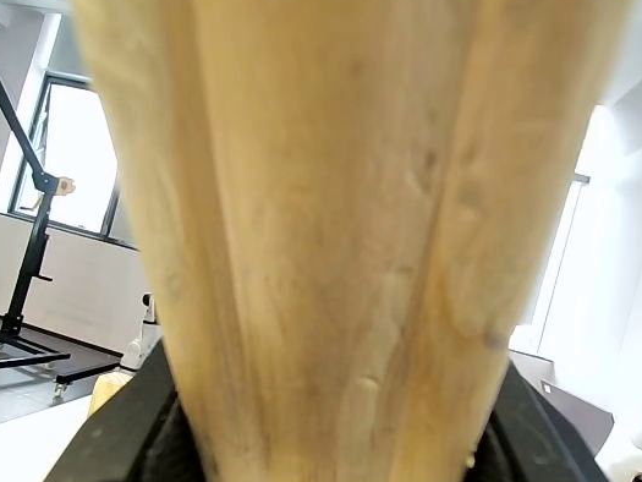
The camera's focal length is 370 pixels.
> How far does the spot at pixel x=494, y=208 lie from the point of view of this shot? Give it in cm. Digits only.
4.3
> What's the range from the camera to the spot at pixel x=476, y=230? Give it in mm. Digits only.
44
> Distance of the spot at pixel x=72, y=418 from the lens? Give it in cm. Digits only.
64.1
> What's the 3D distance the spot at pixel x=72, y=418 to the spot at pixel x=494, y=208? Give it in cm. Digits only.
81.4
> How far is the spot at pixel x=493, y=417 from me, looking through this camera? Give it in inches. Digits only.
2.1
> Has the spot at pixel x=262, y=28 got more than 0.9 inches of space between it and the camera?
Yep
